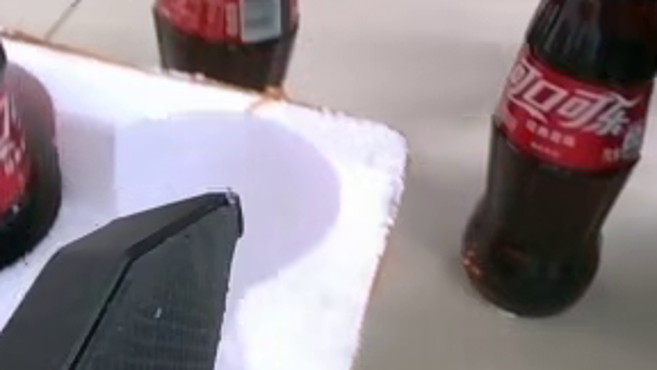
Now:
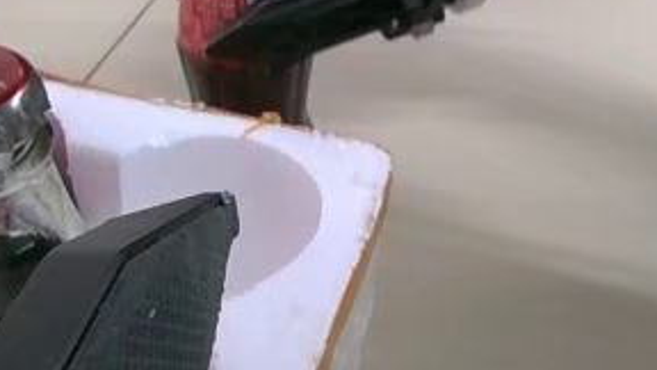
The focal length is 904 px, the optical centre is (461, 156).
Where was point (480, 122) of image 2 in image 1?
[455, 110]
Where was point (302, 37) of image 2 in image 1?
moved
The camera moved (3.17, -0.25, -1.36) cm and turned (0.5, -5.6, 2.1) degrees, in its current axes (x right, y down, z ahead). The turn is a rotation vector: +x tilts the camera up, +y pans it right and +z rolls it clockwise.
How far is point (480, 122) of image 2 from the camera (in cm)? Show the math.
Same point in image 1: (455, 110)
Lens distortion: small
Corrected for the turn = (455, 110) rotated by (-0.5, 5.6, -2.1) degrees = (542, 116)
Shift in x = 542 - 480 = 62 px
Pixels from centre = 542 - 461 = 81 px
Depth = (focal length * move right - pixels from centre * move ahead) / shift = (904 * 3.17 - 81 * (-1.36)) / 62 = (2865.68 - (-110.16)) / 62 = 2975.84 / 62 = 48.0 cm
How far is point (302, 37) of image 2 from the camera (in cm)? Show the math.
Same point in image 1: it moved, so can't triangulate
Estimated depth ~ 35.4 cm
